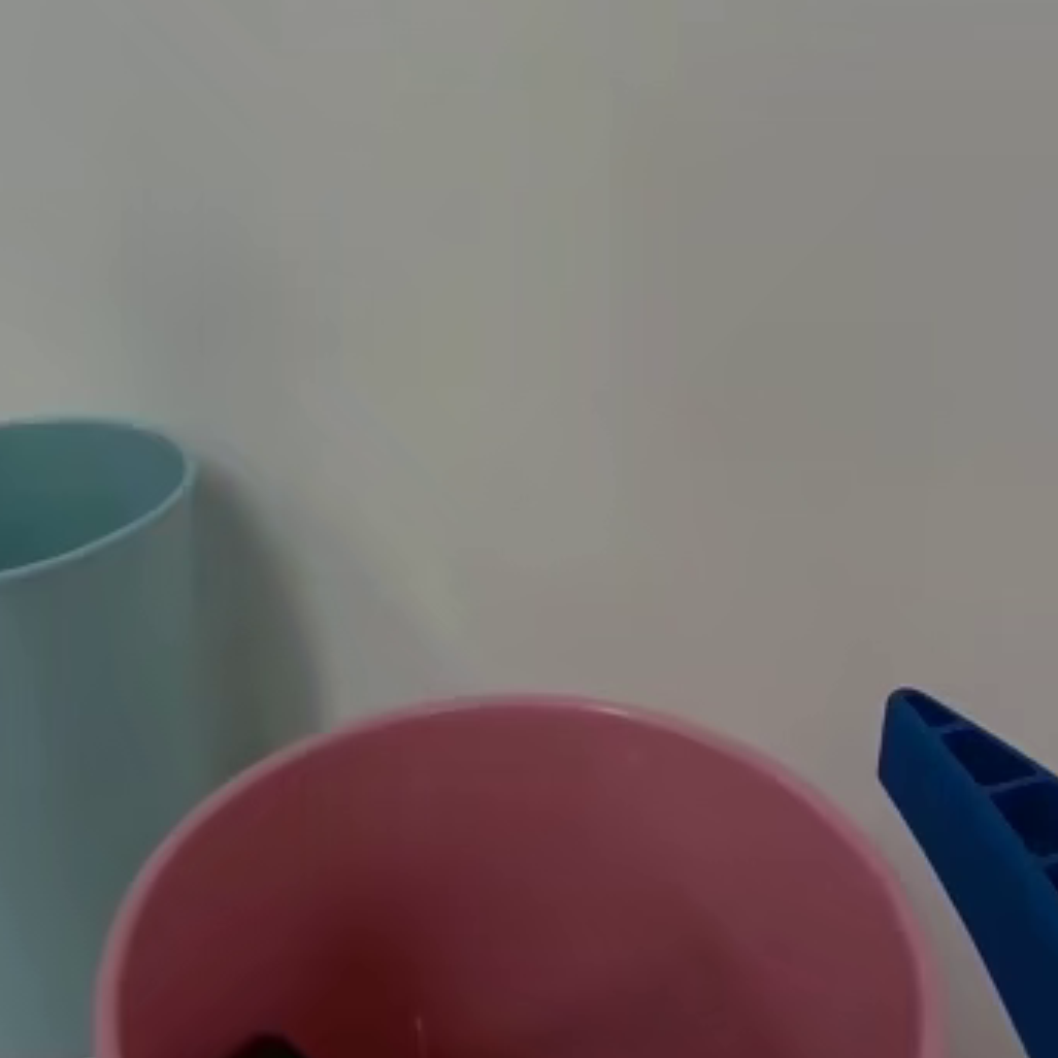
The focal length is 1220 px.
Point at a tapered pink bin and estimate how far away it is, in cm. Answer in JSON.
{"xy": [830, 1010], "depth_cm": 27.4}
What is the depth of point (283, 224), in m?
0.472
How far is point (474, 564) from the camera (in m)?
0.457
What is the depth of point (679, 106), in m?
0.348
